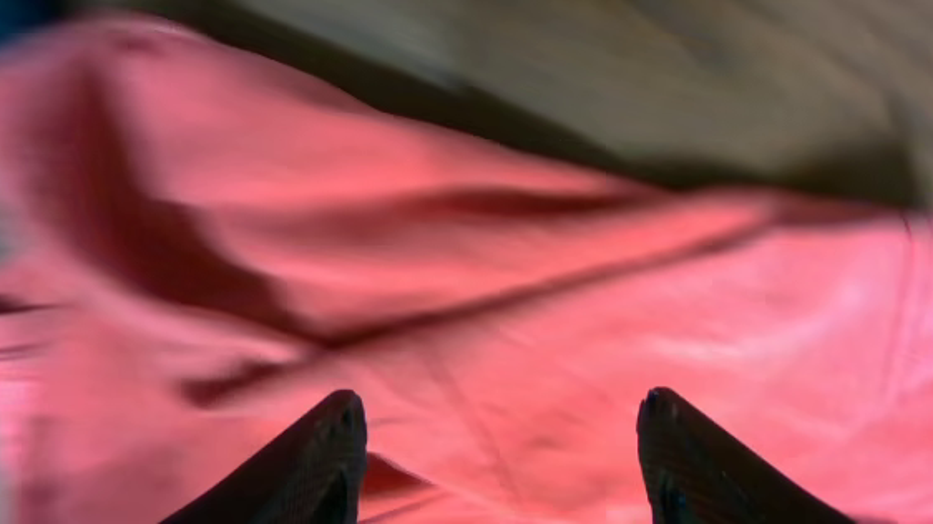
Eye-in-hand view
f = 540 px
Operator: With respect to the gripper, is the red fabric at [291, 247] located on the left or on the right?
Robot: left
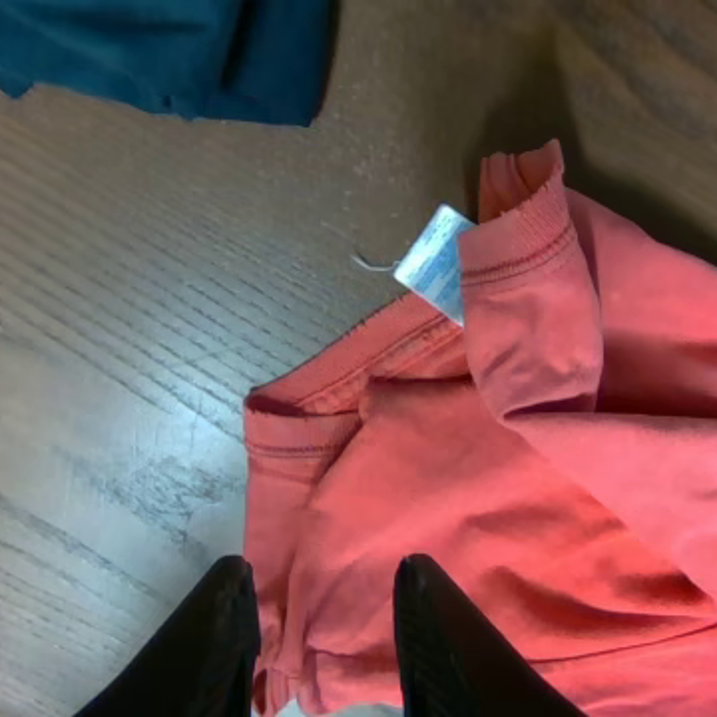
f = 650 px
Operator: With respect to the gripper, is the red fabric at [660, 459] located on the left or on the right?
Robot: right
